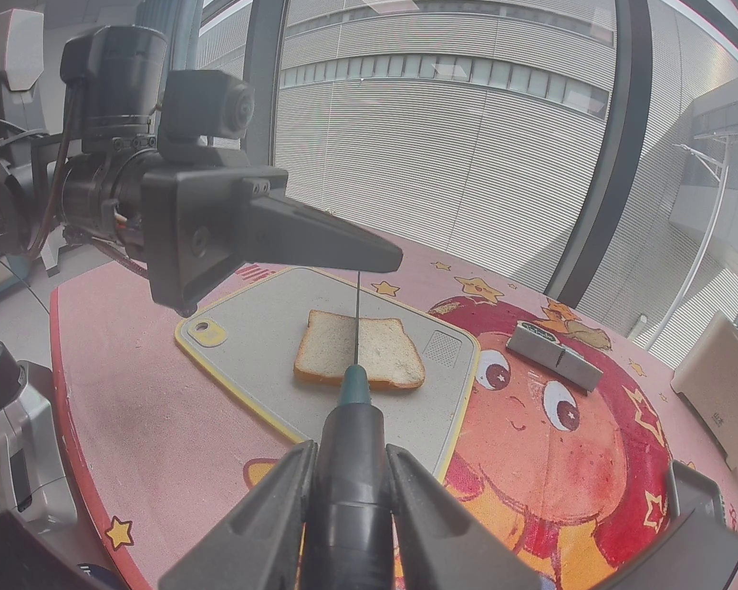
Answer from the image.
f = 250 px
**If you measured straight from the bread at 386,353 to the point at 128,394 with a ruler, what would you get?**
roughly 21.0 cm

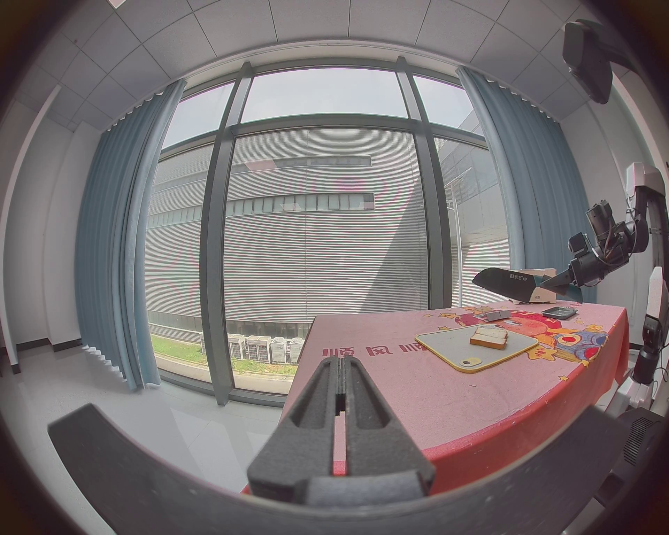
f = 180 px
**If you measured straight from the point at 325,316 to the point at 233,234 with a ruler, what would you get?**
roughly 89.8 cm

